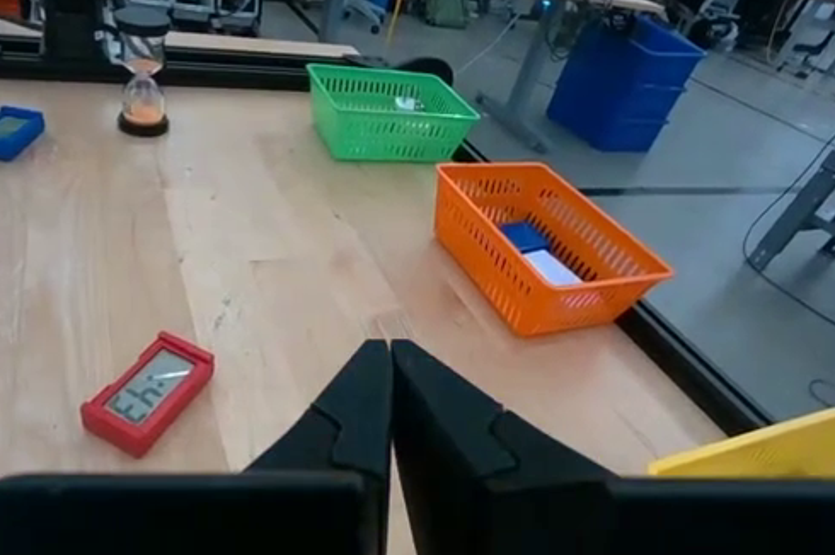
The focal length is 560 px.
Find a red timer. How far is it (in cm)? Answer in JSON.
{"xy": [135, 407], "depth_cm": 26.8}
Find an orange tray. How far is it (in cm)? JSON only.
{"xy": [491, 194], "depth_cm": 46.4}
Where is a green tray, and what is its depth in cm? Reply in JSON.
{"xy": [374, 133], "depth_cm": 51.7}
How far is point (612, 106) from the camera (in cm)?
258.5
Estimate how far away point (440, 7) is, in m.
3.566
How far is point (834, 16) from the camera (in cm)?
417.9
